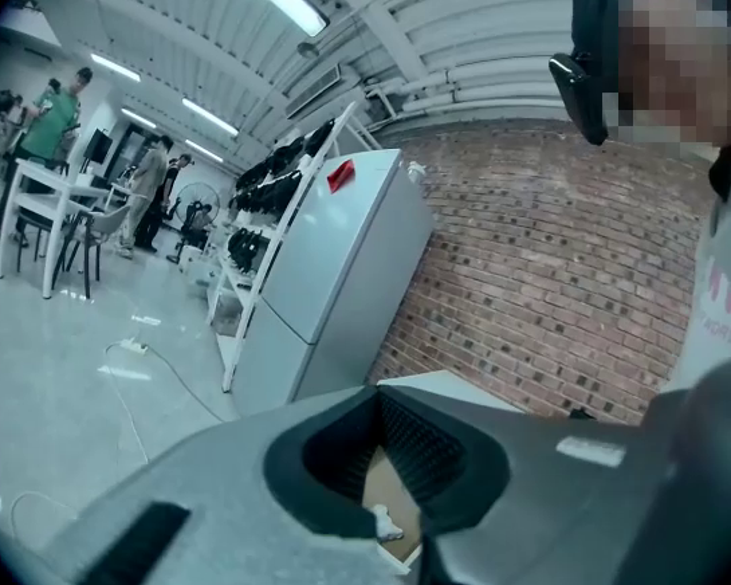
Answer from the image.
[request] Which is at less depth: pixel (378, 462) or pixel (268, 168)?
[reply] Pixel (378, 462)
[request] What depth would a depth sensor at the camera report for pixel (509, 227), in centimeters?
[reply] Around 91.0 centimetres
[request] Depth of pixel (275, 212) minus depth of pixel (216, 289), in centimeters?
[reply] Around -53.0 centimetres
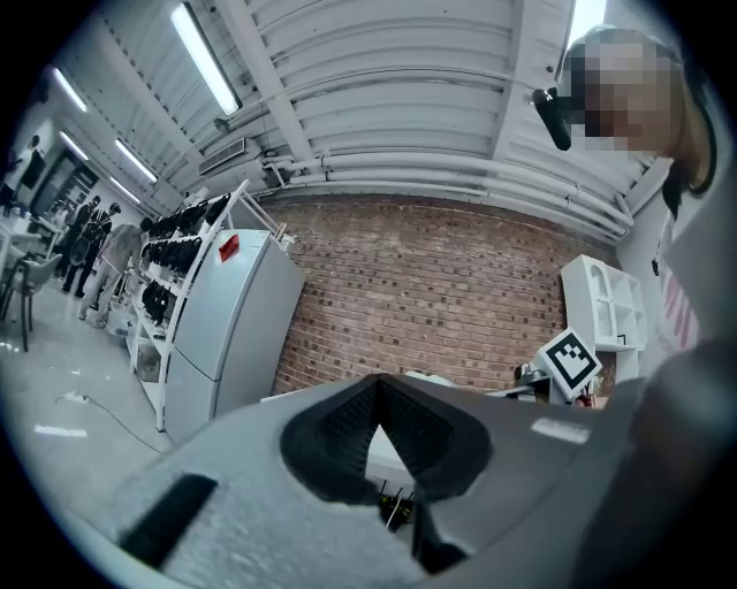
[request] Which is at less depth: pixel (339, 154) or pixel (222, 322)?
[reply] Pixel (222, 322)
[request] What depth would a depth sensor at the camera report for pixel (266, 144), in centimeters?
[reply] Around 151.9 centimetres
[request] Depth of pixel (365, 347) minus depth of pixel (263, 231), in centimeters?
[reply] Around 28.5 centimetres
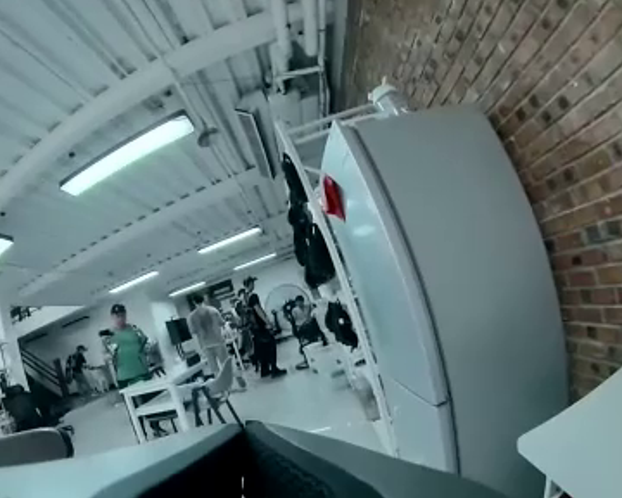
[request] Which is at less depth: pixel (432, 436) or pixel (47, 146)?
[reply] Pixel (432, 436)
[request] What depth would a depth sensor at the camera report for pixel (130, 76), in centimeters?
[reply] Around 138.8 centimetres
